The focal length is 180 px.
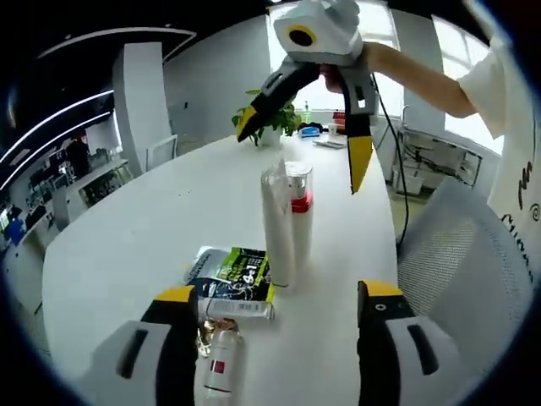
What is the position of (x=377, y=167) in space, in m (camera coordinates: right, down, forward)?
(0.416, -0.145, 0.629)

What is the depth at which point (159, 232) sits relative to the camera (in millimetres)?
371

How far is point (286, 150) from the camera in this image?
0.883 m

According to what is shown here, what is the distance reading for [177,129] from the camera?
302.4cm

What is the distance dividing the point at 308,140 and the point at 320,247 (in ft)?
2.886

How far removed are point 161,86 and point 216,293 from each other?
3.161 metres

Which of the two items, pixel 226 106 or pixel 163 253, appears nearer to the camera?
pixel 163 253

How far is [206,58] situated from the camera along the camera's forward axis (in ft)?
6.951

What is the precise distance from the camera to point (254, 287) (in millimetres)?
242

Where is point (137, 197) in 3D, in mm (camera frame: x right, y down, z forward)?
(-545, -21, 558)

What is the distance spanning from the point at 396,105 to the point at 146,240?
2623 mm

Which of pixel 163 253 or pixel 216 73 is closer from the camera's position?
pixel 163 253

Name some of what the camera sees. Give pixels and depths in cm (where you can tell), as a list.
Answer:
- chair (452,254)
- shiny printed sachet (232,275): 26.3 cm
- small clear bottle (221,372)
- table (127,245): 32.5 cm
- white tube (277,228): 15.8 cm

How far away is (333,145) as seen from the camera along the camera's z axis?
88.7 cm

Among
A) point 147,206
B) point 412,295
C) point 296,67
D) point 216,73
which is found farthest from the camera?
point 216,73

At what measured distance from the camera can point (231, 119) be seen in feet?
8.559

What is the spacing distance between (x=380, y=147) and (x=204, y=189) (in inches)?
84.74

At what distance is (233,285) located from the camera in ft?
0.806
